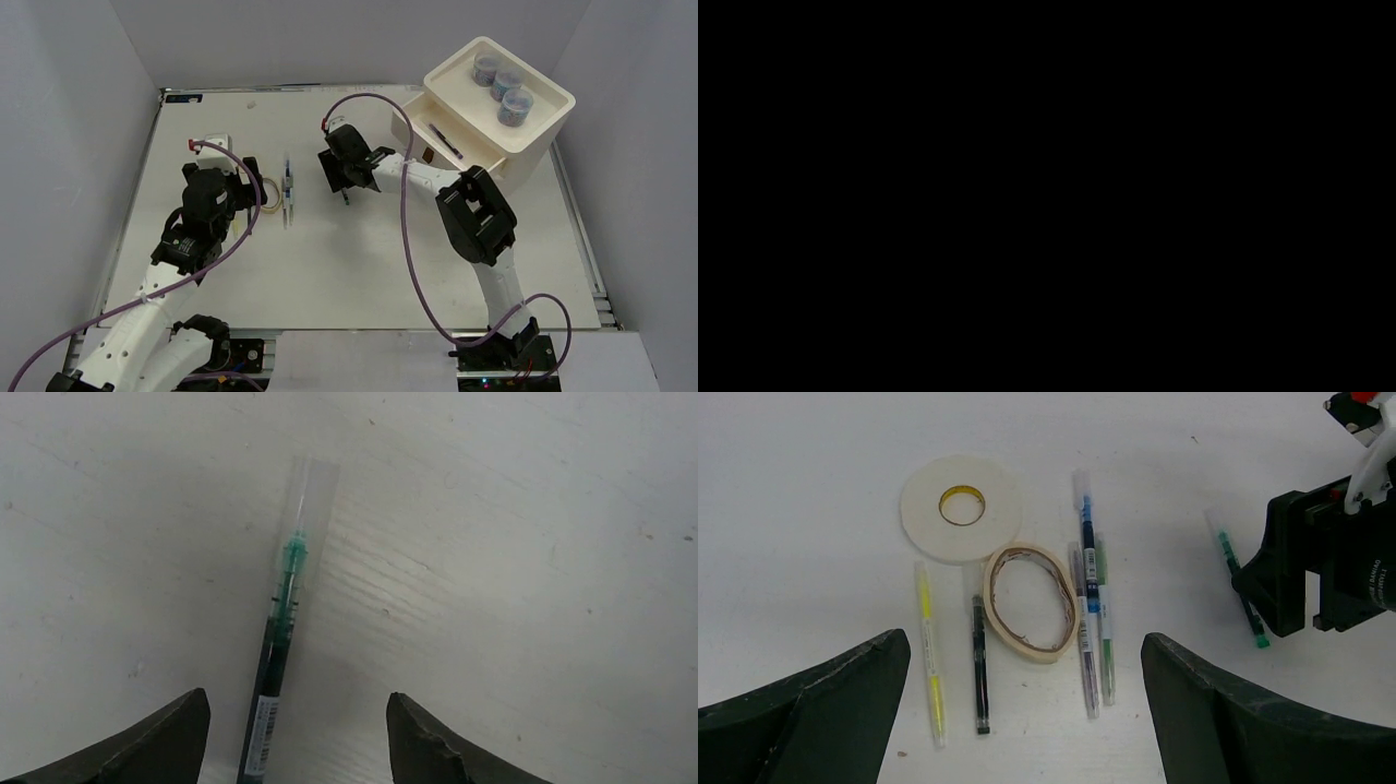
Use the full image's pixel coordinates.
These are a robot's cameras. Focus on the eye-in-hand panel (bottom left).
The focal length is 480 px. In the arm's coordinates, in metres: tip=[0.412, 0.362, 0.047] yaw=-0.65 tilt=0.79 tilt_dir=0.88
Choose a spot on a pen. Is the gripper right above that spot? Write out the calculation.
Pen: pixel (278, 657)
Spot straight below the gripper: (296, 689)
Gap right in the image ≈ -0.006 m
Gap up in the image ≈ 0.013 m
Image right, in the arm's axes = (cos(yaw), sin(yaw)) = (cos(-0.65), sin(-0.65)) = (0.796, -0.605)
Image up, in the arm's axes = (-sin(yaw), cos(yaw)) = (0.605, 0.796)
Move = gap right · image right + gap up · image up = -0.006 · (0.796, -0.605) + 0.013 · (0.605, 0.796) = (0.003, 0.014) m
Goal = tip + move = (0.412, 0.362) + (0.003, 0.014) = (0.415, 0.376) m
Distance to move = √(0.003² + 0.014²) = 0.014 m
Lined up (within 0.02 m)? 0.014 < 0.02, so yes
